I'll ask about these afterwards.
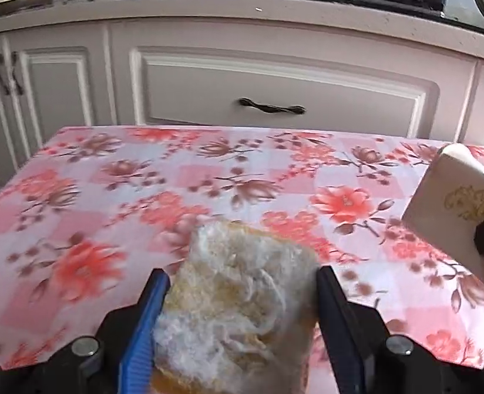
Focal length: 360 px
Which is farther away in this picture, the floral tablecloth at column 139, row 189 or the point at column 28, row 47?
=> The point at column 28, row 47.
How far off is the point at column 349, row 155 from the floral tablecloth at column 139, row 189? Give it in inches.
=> Approximately 11.5 in.
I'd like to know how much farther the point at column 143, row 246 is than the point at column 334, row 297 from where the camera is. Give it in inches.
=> Approximately 9.4 in.
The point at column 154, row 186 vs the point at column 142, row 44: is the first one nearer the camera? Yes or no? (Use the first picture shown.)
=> Yes.
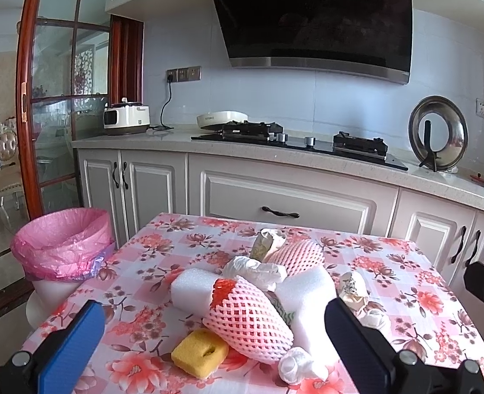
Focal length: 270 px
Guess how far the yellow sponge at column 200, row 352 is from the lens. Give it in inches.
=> Approximately 11.3 in.
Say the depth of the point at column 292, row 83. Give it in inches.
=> Approximately 50.7 in.
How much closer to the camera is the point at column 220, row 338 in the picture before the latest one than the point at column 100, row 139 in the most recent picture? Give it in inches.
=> 42.4 in.
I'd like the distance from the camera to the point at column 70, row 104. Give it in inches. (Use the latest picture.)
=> Approximately 51.9 in.
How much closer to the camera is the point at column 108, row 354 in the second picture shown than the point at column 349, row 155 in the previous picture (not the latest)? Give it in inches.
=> 8.4 in.
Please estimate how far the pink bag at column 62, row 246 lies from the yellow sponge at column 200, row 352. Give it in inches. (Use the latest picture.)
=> Approximately 12.9 in.
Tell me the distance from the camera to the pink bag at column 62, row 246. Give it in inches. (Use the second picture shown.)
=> Approximately 16.2 in.
